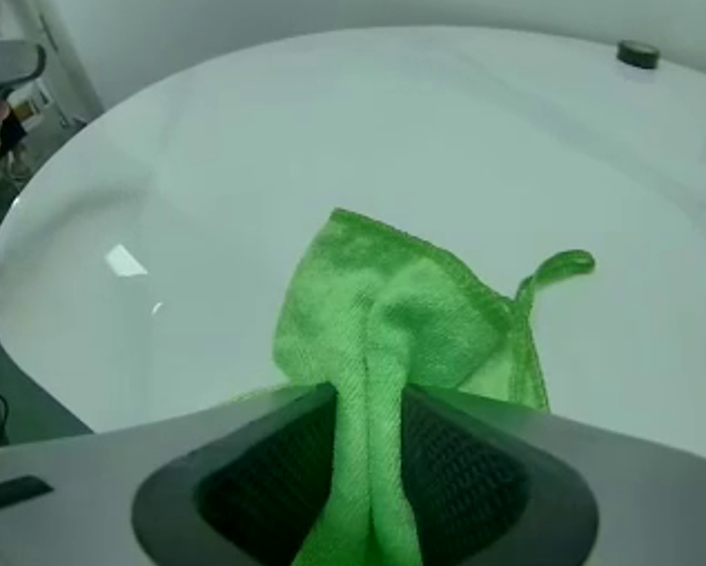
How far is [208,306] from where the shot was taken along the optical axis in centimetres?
18.2

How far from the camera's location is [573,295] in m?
0.139

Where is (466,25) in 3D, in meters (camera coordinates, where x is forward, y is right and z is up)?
(0.390, 0.167, 0.376)

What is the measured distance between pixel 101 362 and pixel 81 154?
1.043ft

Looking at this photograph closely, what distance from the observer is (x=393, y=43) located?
14.21 inches

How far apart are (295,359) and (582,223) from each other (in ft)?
0.529

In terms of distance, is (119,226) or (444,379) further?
(119,226)

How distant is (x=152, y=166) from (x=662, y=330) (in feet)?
1.285

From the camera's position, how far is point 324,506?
11.0cm

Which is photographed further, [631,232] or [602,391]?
[631,232]

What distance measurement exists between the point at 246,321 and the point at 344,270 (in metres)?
0.069

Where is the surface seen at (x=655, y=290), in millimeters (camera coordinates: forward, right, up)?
(128, 145, -9)

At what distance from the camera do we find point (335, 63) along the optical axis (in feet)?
1.140

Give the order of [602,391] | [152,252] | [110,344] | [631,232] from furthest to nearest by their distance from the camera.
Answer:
[152,252]
[110,344]
[631,232]
[602,391]

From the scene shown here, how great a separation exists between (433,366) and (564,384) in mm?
57

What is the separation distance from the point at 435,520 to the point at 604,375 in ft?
0.289

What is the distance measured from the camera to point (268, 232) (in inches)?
7.99

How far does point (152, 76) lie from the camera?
1084 millimetres

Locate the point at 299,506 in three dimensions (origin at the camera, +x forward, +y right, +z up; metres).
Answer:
(0.096, -0.017, -0.069)

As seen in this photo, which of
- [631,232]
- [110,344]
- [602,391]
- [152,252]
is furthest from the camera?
[152,252]

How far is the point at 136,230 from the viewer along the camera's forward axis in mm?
232

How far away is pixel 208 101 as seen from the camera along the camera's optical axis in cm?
34.6

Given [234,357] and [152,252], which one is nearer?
[234,357]
